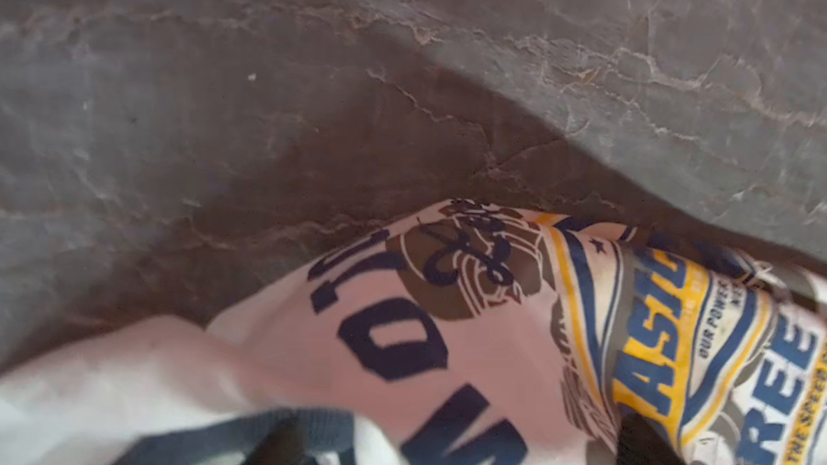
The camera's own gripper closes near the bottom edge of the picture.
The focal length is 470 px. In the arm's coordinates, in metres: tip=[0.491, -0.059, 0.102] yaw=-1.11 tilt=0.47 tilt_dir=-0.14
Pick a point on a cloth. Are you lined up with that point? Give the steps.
Cloth: at (490, 326)
Where the gripper would land: (449, 430)
Error right in the image: about 0.015 m
Error up in the image: about 0.013 m
Image right, in the arm's axes = (cos(yaw), sin(yaw)) = (cos(-1.11), sin(-1.11)) = (0.445, -0.896)
Image up, in the arm's axes = (-sin(yaw), cos(yaw)) = (0.896, 0.445)
Move = error right * image right + error up * image up = 0.015 * (0.445, -0.896) + 0.013 * (0.896, 0.445) = (0.018, -0.008) m
Goal = tip + move = (0.491, -0.059) + (0.018, -0.008) = (0.509, -0.067) m
Distance to move = sqrt(0.018^2 + (-0.008)^2) = 0.01970 m
Lined up (within 0.02 m)? 0.01970 < 0.02, so yes
